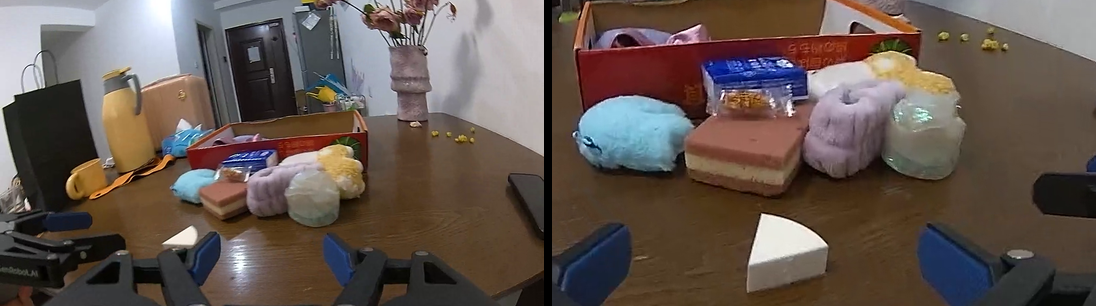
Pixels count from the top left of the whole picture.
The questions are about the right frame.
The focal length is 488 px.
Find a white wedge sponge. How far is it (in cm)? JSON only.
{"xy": [782, 253], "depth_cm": 23.0}
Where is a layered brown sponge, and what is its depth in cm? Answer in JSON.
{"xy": [747, 152], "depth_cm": 30.3}
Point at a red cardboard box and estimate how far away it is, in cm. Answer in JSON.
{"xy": [648, 63], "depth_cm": 38.3}
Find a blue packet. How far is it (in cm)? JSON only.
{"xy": [752, 74], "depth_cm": 36.3}
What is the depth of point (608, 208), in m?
0.29
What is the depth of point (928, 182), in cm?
33.6
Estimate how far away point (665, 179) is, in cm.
32.7
